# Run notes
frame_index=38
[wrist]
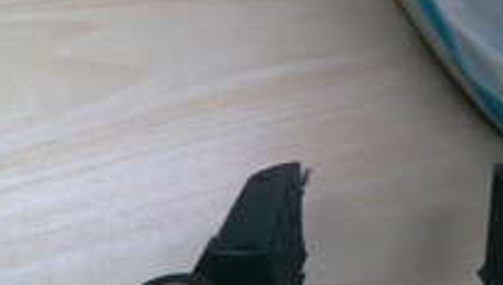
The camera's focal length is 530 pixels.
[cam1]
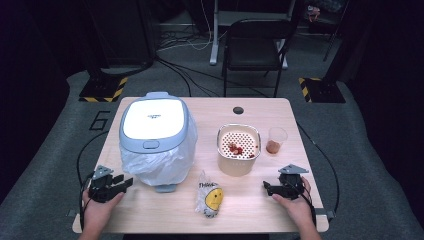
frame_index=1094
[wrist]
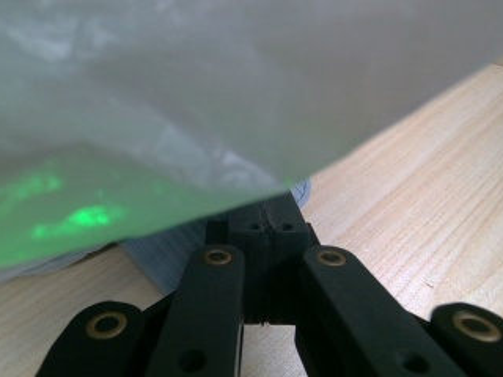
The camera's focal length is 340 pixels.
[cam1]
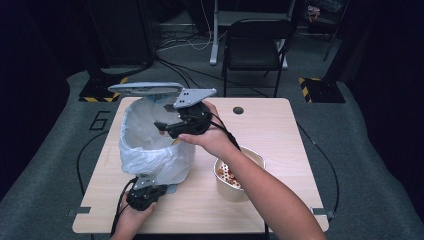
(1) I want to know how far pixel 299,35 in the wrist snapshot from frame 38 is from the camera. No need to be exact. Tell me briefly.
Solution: Looks like 18 cm.
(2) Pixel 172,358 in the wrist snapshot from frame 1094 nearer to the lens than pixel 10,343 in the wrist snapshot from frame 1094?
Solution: Yes
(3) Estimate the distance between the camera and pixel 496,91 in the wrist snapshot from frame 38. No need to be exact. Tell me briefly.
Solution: Estimated at 12 cm.
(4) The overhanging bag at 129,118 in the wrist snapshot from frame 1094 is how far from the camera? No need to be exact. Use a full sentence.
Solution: The camera is 10 cm from the overhanging bag at 129,118 in the wrist snapshot from frame 1094.
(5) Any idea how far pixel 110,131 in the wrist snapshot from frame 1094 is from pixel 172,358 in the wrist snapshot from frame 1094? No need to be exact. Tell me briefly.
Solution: ~7 cm
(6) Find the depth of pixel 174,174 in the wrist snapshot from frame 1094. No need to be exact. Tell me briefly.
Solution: 11 cm.
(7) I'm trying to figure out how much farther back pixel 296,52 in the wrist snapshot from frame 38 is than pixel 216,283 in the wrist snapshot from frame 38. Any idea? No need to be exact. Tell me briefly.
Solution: My estimate is 10 cm.
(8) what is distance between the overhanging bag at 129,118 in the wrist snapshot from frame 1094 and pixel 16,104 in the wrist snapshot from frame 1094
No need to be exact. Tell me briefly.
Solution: About 3 cm.
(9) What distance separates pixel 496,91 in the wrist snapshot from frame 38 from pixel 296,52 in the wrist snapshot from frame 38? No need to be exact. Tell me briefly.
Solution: About 7 cm, straight-line.
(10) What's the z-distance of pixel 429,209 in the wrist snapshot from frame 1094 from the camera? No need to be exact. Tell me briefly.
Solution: Roughly 15 cm from the viewpoint.
